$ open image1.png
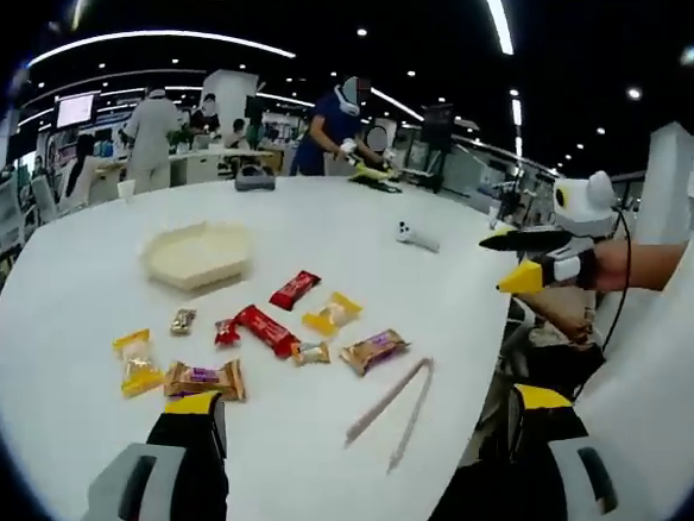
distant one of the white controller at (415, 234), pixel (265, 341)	the white controller at (415, 234)
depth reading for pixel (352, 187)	1.32m
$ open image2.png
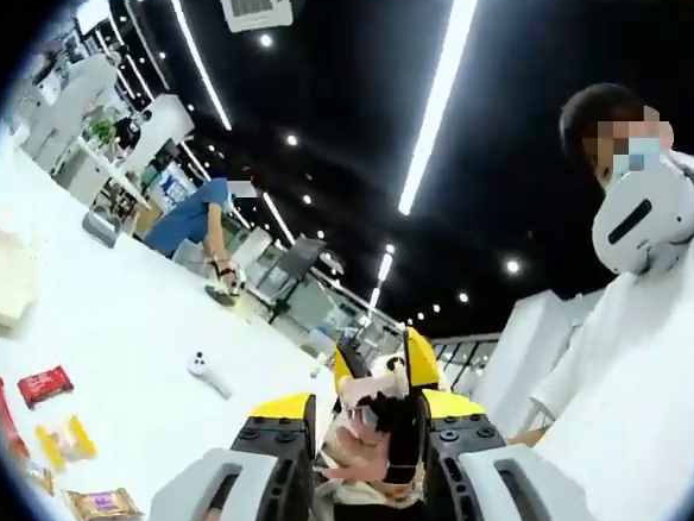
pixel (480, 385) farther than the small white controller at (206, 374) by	1.87m
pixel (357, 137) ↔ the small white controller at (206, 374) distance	2.96m
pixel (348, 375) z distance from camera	0.17m
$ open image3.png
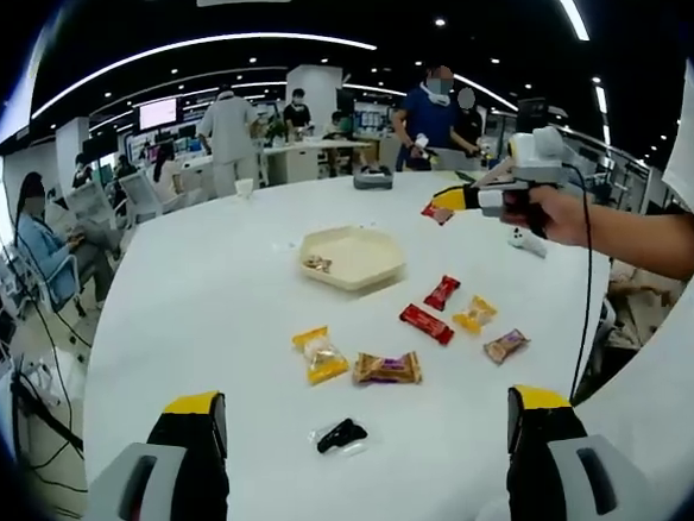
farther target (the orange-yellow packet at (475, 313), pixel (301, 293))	pixel (301, 293)
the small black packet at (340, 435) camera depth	0.21m
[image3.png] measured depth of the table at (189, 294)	0.41m
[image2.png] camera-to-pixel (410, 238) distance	3.81m
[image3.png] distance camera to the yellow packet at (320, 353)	0.30m
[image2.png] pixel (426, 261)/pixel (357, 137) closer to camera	pixel (357, 137)
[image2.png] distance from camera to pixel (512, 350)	2.19m
